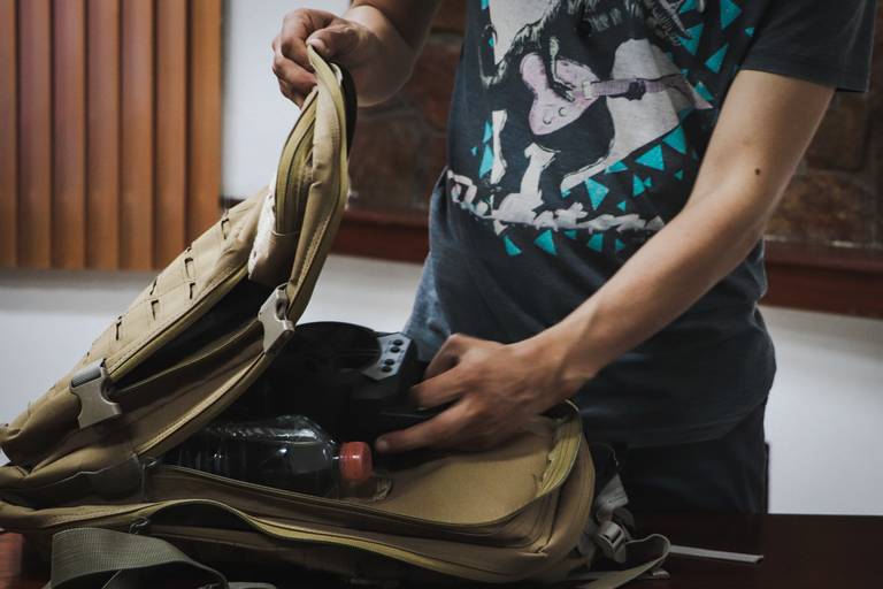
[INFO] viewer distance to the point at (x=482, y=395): 162.3 cm
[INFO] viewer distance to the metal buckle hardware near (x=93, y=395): 157.5 cm
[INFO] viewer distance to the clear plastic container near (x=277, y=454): 157.6 cm
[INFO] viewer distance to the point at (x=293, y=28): 186.1 cm
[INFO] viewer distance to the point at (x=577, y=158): 187.1 cm
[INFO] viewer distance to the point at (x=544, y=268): 189.0 cm
